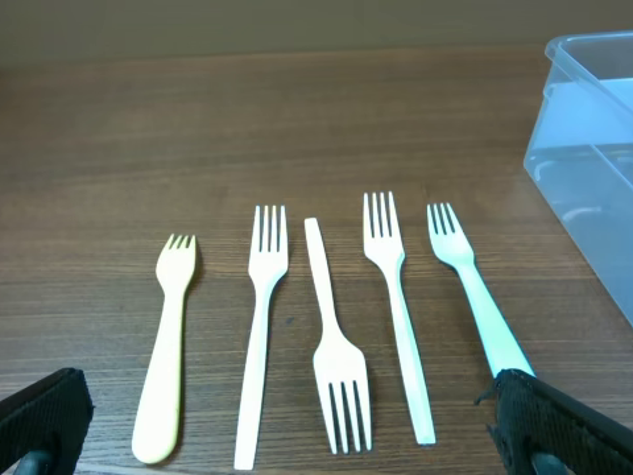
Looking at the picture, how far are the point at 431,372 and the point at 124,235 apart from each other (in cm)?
23.8

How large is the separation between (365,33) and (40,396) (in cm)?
57.0

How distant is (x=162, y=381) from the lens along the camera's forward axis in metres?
0.232

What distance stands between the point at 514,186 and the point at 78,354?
33.9 cm

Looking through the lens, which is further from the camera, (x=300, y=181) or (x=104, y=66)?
(x=104, y=66)

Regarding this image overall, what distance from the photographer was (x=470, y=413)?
22.3 cm

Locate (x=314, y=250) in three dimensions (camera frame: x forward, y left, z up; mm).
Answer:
(303, 2, -9)

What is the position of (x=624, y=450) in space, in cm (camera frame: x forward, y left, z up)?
(6.2, -4.4, -3.0)

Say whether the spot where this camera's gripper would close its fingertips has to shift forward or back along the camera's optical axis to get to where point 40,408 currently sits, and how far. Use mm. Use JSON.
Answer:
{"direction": "back", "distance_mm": 20}

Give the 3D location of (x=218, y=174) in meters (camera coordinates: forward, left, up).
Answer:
(0.372, 0.086, 0.055)

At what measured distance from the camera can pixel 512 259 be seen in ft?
0.975

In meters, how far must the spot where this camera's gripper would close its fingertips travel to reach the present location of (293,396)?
0.144

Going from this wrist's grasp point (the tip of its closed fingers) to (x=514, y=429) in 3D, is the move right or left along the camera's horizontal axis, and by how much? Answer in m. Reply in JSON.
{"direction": "right", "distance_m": 0.047}

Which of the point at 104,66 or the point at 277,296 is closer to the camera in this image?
the point at 277,296

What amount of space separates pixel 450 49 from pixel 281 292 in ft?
1.410

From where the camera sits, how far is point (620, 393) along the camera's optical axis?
0.755ft

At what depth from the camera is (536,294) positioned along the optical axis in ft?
0.906

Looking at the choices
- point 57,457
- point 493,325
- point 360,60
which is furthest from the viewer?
point 360,60

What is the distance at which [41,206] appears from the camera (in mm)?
347

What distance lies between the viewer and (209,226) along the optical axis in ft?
1.069

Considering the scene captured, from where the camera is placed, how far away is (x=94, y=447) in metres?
0.210

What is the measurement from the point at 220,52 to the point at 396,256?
16.34 inches

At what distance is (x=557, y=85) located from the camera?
0.997 ft

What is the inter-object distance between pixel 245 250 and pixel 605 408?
230 millimetres

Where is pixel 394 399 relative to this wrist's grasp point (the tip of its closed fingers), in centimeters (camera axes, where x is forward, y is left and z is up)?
(13.3, -4.7, -5.2)

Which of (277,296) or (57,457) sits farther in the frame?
(277,296)

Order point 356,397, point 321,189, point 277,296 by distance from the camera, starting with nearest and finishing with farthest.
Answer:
point 356,397
point 277,296
point 321,189
